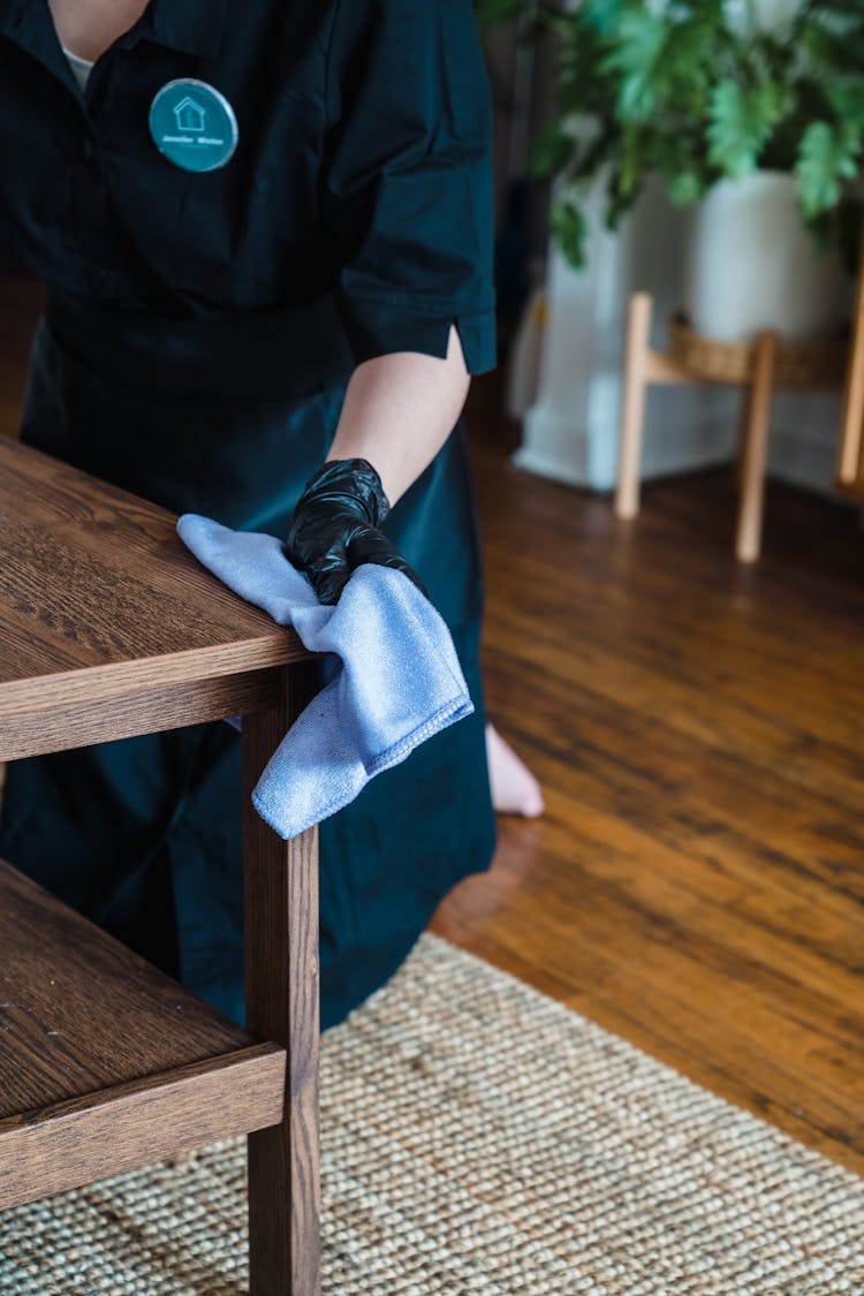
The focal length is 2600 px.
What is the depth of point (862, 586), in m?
3.719
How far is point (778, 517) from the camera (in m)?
4.085
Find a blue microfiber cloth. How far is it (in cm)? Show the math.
Pixel: (362, 682)
Endpoints: (273, 537), (383, 767)
Apparent size = sqrt((383 - 273)**2 + (767 - 537)**2) = 255 px
Actual size ~ 17.4 cm
Depth = focal length * actual size / apparent size = 2600 * 17.4 / 255 = 177.4 cm
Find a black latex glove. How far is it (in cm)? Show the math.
Pixel: (342, 528)
Endpoints: (334, 601), (347, 459)
Apparent size = sqrt((347 - 334)**2 + (601 - 459)**2) = 143 px
Actual size ~ 10.3 cm
Depth = focal length * actual size / apparent size = 2600 * 10.3 / 143 = 187.3 cm
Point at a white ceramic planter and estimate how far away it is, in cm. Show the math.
Pixel: (760, 266)
Endpoints: (709, 195), (813, 340)
Apparent size = sqrt((813 - 709)**2 + (340 - 195)**2) = 178 px
Actual size ~ 25.9 cm
Depth = focal length * actual size / apparent size = 2600 * 25.9 / 178 = 378.3 cm
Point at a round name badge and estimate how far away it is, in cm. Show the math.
Pixel: (194, 126)
Endpoints: (164, 85), (222, 165)
Apparent size = sqrt((222 - 164)**2 + (165 - 85)**2) = 99 px
Actual size ~ 8.0 cm
Depth = focal length * actual size / apparent size = 2600 * 8.0 / 99 = 210.1 cm
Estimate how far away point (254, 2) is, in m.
2.090
